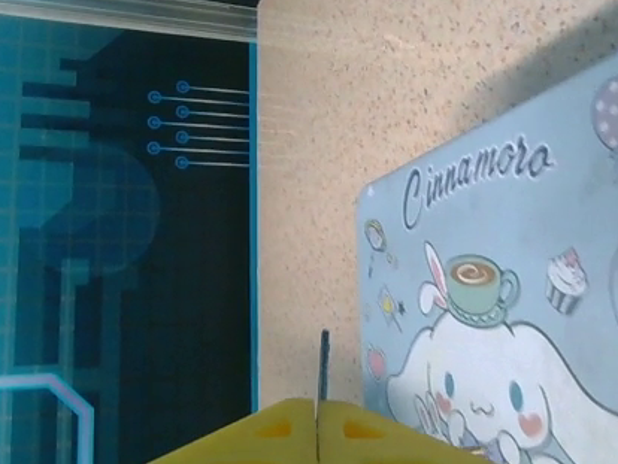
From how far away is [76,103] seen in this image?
30.94 inches

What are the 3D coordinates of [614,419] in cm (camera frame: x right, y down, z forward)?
(7.0, 4.3, 13.5)

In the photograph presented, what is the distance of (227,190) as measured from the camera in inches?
33.18

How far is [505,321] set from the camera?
6.76 inches

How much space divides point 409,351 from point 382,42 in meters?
0.270

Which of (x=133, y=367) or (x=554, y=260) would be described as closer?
(x=554, y=260)

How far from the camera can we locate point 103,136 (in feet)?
2.602

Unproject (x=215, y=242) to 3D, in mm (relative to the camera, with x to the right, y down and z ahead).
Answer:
(-132, 14, 830)

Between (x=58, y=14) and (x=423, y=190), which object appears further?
(x=58, y=14)

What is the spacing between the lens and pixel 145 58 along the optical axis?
2.692ft

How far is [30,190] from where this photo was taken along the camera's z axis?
2.485 ft

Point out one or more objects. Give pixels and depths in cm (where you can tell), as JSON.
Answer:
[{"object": "wall", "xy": [55, 223], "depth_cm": 76.4}, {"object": "key", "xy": [323, 364]}]

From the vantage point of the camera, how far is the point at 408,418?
22.6 centimetres

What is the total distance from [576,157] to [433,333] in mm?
88

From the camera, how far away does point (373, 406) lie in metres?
0.254

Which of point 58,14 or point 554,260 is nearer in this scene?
point 554,260

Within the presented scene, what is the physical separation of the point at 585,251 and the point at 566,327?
21 mm

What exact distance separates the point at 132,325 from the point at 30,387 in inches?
5.55
